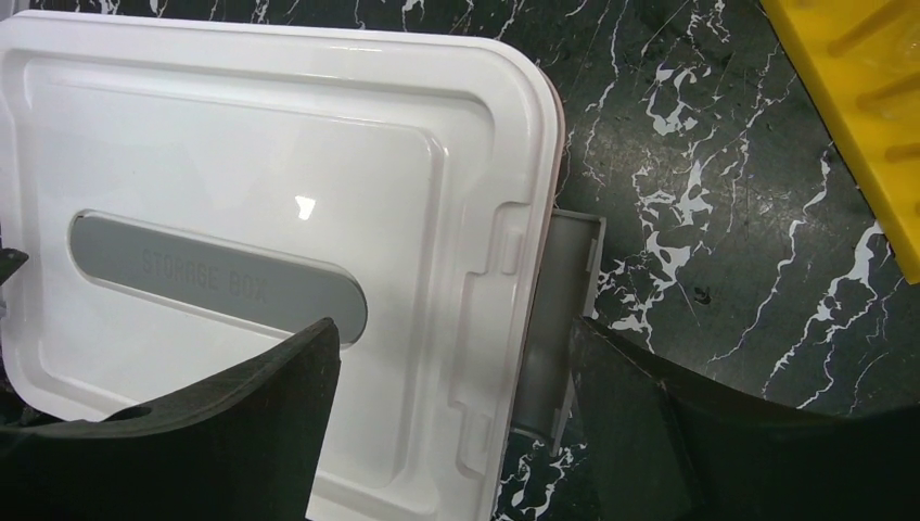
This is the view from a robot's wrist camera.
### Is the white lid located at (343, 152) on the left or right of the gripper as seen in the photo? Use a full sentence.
Horizontally, the white lid located at (343, 152) is offset from the gripper to the left.

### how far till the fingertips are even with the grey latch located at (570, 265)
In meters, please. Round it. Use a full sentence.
The gripper's remaining advance to be level with the grey latch located at (570, 265) is 0.05 meters.

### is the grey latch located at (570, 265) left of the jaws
no

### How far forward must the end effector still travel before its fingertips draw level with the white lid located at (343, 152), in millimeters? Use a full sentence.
Looking down the gripper's axis, the fingertips are behind the white lid located at (343, 152) by 74 millimeters.

